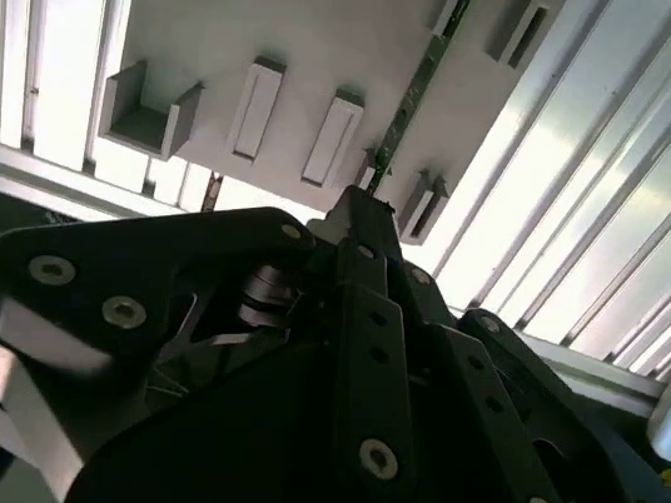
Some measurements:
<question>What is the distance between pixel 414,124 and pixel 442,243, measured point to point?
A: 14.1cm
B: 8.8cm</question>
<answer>B</answer>
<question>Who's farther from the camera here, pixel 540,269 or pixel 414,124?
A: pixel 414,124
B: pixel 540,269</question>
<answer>B</answer>
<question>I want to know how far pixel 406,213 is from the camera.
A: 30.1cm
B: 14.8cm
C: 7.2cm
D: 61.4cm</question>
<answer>A</answer>
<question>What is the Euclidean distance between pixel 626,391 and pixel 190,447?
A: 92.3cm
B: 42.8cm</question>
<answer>B</answer>
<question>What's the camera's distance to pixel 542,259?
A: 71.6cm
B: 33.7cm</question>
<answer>B</answer>
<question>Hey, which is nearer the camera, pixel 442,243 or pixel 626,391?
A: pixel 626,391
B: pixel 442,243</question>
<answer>B</answer>
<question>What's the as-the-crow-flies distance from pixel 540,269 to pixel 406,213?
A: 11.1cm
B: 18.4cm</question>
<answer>A</answer>
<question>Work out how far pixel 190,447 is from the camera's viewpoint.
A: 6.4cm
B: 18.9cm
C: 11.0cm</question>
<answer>A</answer>
